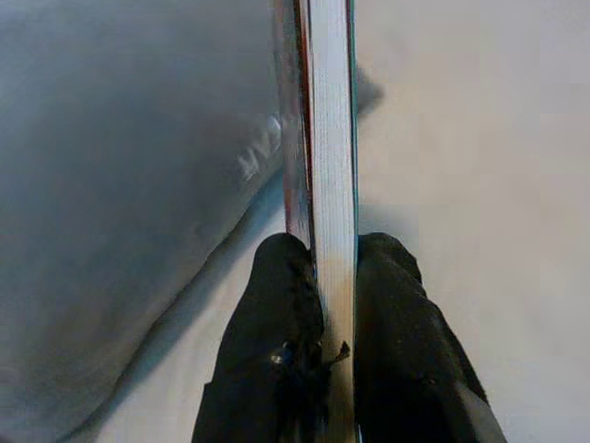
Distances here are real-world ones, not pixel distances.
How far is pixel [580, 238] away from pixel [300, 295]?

Somewhere around 244 mm.

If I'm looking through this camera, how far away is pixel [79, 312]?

Maybe 224 mm.

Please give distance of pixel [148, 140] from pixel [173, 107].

~27 mm

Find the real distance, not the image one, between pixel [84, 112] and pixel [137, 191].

Looks like 54 mm.

